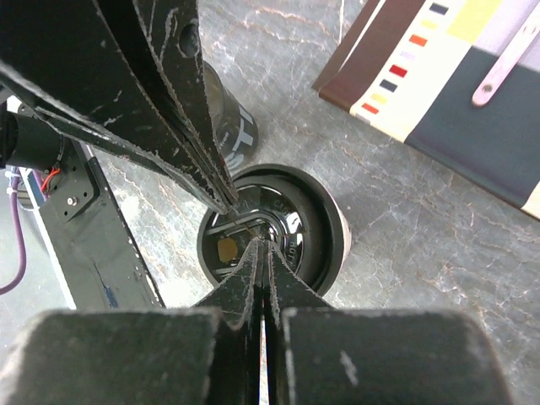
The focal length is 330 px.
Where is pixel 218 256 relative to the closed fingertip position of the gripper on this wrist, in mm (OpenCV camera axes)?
(-27, 10, 43)

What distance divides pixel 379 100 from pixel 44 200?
1.439 ft

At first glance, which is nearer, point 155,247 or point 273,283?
point 273,283

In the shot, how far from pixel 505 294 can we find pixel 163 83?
10.49 inches

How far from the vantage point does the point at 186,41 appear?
0.284 ft

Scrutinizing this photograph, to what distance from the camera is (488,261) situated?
0.241m

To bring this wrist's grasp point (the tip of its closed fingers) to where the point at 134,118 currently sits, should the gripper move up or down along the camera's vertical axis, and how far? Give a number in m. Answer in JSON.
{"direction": "up", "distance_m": 0.043}

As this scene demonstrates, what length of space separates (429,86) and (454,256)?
0.135 m

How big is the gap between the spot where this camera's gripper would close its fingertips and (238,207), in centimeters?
4.4

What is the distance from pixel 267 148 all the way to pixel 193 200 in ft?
0.318

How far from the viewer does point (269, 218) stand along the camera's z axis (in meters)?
0.176

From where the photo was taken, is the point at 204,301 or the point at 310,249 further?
the point at 310,249

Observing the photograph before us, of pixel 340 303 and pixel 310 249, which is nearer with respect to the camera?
pixel 310 249

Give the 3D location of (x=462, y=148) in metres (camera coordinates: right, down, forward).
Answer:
(0.147, -0.041, 0.248)

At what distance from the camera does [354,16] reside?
29.4 cm

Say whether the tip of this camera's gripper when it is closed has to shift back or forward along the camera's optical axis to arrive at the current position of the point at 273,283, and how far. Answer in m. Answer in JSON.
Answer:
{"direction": "back", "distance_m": 0.054}

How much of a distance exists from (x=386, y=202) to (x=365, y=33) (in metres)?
0.150

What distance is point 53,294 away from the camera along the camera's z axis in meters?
0.421

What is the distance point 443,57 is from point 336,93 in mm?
87

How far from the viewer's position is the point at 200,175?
0.122 metres

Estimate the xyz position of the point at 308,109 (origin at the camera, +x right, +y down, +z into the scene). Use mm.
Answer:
(37, -87, 305)

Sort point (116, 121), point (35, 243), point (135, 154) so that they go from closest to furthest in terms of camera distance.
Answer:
1. point (116, 121)
2. point (135, 154)
3. point (35, 243)

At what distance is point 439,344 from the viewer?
32mm

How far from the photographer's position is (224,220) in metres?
0.190

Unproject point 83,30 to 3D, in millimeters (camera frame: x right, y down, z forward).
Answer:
(-34, -32, 61)

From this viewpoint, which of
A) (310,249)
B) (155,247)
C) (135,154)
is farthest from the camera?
(155,247)

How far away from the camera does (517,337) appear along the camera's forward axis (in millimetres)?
231
